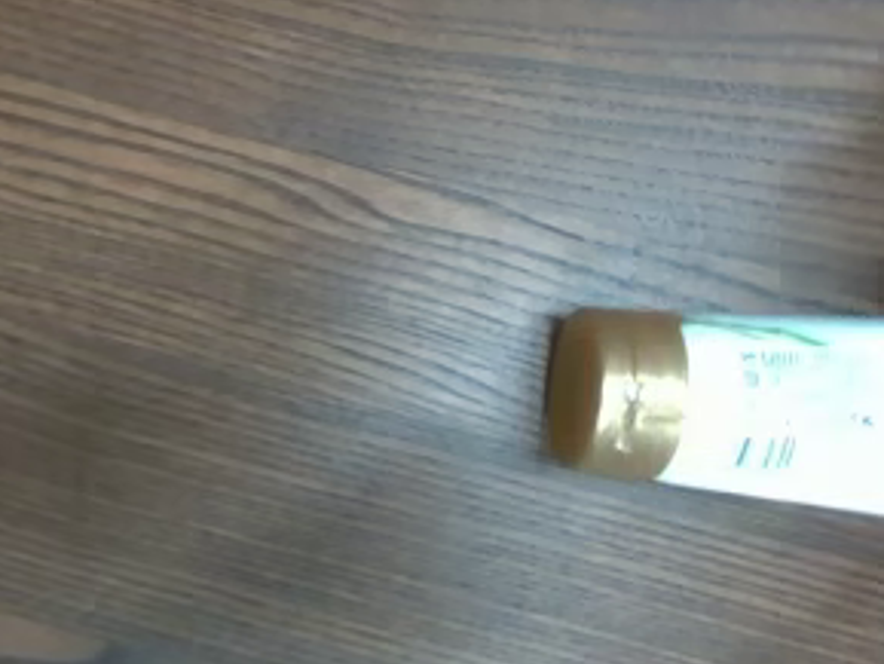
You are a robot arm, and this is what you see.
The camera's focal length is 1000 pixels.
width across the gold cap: 1.6 in
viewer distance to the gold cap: 11.0 in
